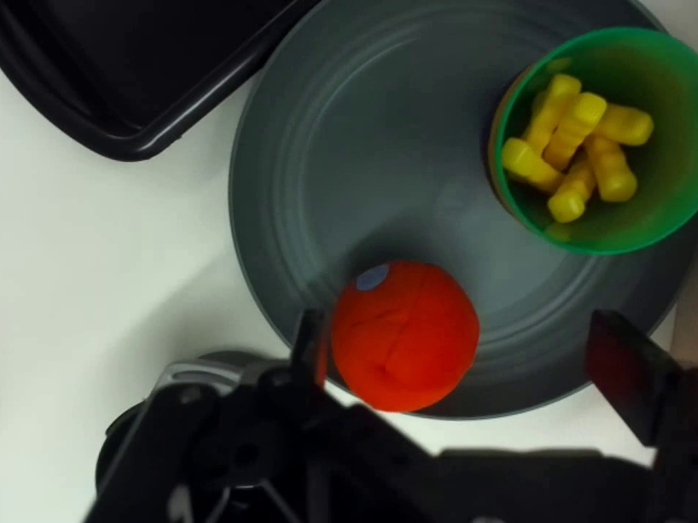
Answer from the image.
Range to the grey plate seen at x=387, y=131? 30.9cm.
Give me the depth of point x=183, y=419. 10.3cm.
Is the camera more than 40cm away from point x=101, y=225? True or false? False.
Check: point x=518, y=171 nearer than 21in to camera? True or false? True.
